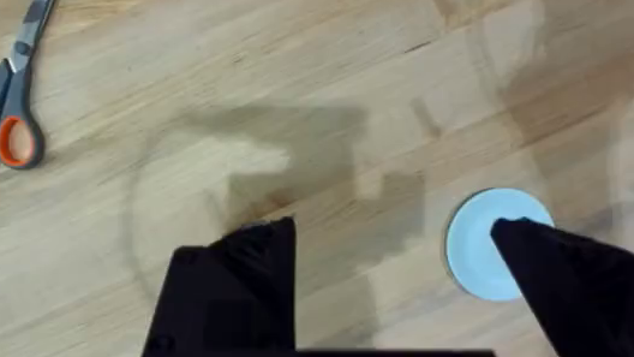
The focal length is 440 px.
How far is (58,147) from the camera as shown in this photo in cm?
40.1

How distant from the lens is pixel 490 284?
1.475 feet

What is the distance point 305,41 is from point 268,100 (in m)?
0.067

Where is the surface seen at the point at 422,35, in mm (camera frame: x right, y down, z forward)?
(103, -140, 441)

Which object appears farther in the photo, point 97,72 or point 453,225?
point 453,225

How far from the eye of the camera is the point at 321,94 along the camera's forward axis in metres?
0.430

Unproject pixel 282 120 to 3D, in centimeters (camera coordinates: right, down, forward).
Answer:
(-3.3, -5.6, 42.6)

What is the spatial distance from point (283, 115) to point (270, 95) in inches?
0.91

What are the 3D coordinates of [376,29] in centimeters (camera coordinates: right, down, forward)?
(5.7, -14.5, 43.6)

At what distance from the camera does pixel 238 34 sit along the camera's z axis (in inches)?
16.52

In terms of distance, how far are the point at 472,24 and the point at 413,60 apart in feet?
0.226

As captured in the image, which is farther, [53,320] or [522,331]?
[522,331]

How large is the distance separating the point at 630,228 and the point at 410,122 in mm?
262

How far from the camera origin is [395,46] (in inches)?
17.25

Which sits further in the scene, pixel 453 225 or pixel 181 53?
pixel 453 225

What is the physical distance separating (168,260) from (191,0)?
0.247 metres

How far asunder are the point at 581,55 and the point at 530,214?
169 millimetres

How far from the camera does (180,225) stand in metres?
0.416

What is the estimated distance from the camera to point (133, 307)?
1.351ft

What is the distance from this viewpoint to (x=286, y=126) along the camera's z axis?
427mm

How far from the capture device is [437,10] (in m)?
0.443
